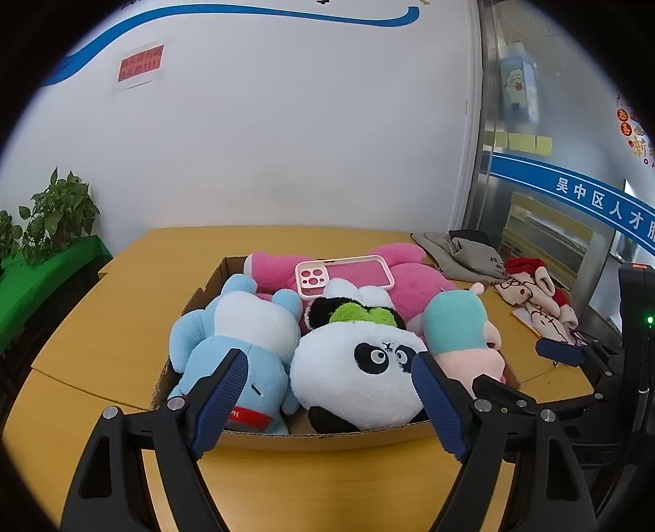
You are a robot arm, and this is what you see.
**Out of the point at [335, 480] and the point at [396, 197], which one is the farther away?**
The point at [396, 197]

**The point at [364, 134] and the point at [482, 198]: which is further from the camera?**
The point at [482, 198]

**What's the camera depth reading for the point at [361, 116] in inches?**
About 30.2in

